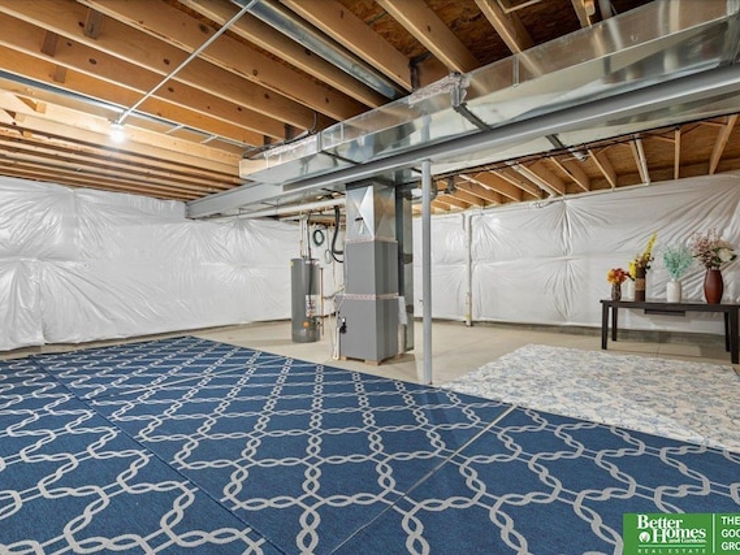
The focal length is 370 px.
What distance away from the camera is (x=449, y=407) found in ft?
9.21

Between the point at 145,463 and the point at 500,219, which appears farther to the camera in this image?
the point at 500,219

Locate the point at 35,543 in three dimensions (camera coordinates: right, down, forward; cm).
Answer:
(-128, 102, 139)

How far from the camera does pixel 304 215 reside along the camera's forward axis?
282 inches

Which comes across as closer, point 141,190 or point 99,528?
point 99,528

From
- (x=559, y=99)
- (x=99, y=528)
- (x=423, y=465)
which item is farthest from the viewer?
(x=559, y=99)

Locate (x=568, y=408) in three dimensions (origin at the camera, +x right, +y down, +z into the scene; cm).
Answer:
(147, 97, 272)

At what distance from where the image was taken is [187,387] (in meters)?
3.39

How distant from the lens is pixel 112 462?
202 cm

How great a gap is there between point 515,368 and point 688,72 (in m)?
2.81

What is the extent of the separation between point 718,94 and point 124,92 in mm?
4152

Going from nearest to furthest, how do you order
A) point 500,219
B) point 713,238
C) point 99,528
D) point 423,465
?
point 99,528 → point 423,465 → point 713,238 → point 500,219

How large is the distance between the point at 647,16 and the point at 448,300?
6209 mm

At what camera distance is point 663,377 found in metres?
3.46

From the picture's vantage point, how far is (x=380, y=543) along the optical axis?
139 cm

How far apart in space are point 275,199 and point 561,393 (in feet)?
13.2

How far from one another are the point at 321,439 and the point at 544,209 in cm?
581

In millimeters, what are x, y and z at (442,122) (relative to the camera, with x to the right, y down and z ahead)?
(550, -1170, 2781)

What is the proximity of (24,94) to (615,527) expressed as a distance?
4.76 m

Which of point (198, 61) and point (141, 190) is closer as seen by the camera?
point (198, 61)

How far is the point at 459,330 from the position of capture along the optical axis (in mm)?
6777

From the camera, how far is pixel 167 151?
13.7 ft

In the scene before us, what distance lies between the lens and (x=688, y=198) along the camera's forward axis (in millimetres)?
5185
